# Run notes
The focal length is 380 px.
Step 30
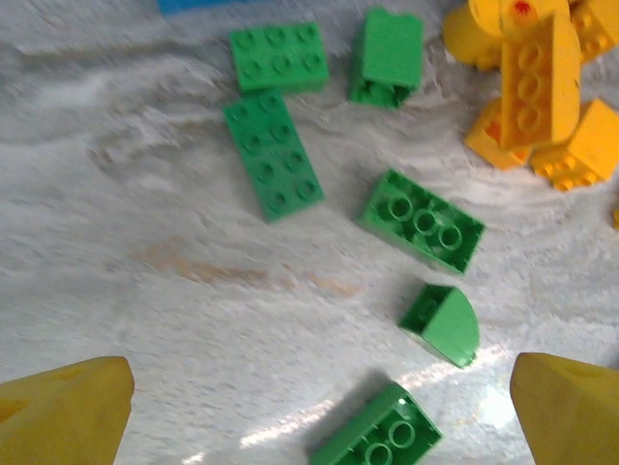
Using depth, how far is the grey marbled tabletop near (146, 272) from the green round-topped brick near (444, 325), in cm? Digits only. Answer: 16
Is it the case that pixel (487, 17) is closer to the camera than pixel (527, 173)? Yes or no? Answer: Yes
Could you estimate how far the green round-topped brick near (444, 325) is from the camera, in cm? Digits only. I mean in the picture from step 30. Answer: 19
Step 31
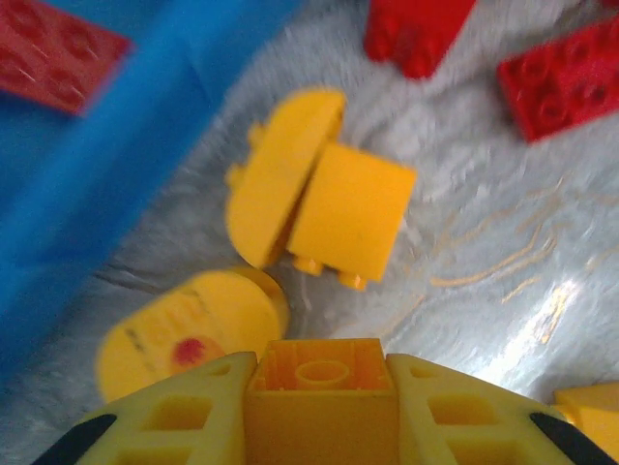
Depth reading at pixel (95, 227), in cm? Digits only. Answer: 12
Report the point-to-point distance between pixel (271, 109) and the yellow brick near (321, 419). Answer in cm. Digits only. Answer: 12
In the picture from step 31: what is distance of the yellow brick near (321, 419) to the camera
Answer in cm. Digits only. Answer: 8
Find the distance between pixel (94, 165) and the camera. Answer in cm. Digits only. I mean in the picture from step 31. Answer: 10
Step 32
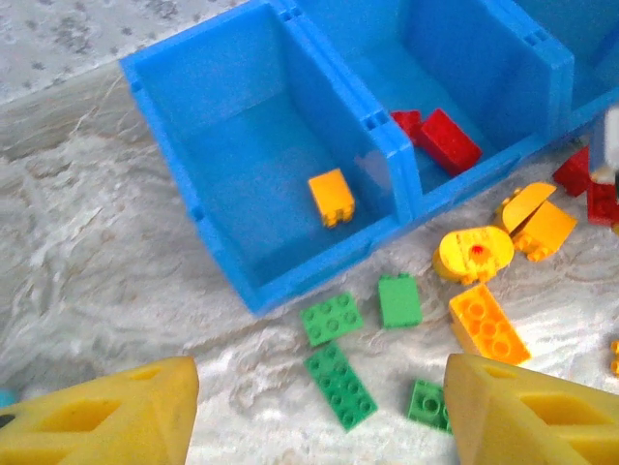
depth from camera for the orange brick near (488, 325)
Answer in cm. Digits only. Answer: 29
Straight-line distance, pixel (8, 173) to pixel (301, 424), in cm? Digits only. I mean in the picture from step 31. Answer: 16
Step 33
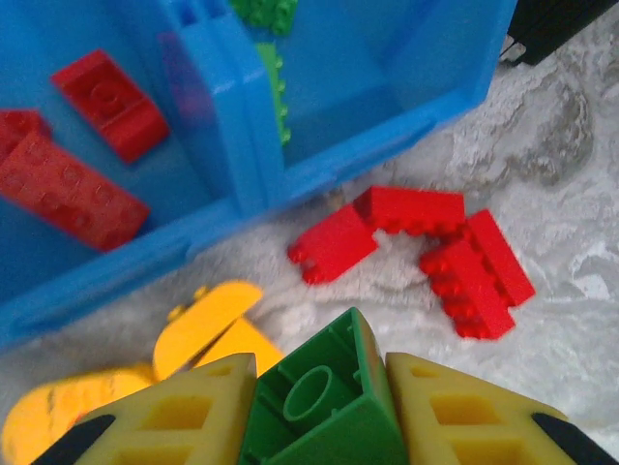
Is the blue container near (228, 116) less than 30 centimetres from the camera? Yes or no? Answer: Yes
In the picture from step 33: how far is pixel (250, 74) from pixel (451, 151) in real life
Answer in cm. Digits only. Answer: 20
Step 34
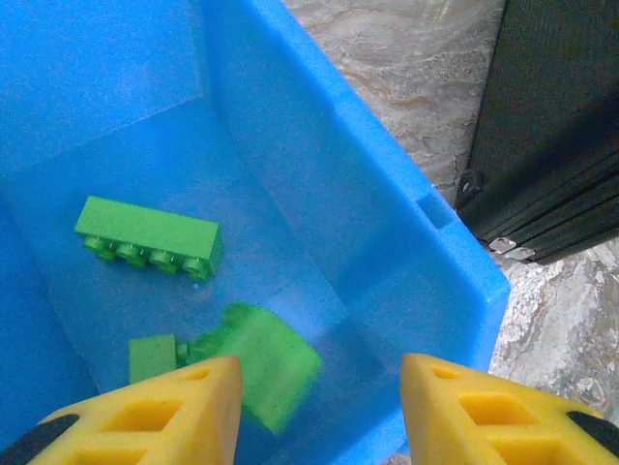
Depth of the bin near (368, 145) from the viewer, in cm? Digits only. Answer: 12
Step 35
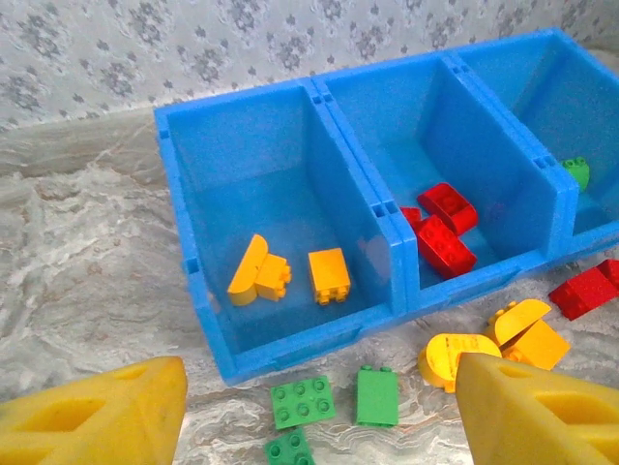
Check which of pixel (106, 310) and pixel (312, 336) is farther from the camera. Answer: pixel (106, 310)
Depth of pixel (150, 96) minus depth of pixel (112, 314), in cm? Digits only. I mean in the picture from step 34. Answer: 3
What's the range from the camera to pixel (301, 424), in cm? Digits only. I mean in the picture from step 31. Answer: 8
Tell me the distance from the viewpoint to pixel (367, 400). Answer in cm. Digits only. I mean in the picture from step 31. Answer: 7
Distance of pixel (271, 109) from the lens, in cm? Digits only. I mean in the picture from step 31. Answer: 16
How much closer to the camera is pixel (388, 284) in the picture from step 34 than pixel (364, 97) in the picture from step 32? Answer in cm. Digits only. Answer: 14
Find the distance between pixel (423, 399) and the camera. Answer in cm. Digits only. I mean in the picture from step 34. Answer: 7
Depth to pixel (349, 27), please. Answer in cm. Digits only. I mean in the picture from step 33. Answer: 28
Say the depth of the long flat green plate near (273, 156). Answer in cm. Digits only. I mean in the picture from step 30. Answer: 19
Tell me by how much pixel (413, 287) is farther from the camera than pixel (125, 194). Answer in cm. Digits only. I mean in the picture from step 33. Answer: 6
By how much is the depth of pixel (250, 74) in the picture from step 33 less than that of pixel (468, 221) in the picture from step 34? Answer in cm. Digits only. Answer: 8
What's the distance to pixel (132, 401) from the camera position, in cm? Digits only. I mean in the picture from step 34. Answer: 7
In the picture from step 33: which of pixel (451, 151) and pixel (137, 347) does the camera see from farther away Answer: pixel (451, 151)
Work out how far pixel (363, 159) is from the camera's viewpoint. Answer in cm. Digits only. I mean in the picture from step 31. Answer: 12
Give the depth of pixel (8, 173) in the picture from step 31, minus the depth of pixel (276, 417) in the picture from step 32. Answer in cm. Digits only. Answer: -16
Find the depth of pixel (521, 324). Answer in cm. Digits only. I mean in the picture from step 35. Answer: 33
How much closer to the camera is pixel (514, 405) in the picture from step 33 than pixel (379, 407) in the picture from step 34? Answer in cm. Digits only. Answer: 10
